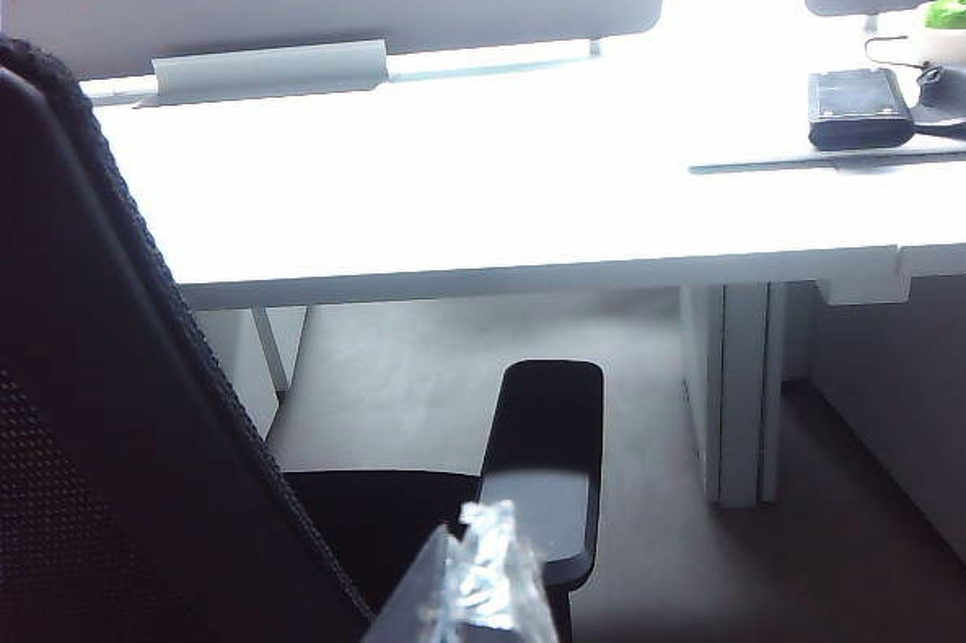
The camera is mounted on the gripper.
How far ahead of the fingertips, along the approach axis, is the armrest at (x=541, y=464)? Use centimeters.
30.4 cm or so.

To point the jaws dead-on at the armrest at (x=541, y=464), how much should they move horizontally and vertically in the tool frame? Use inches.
Go 0.4 in right and 12.6 in down.

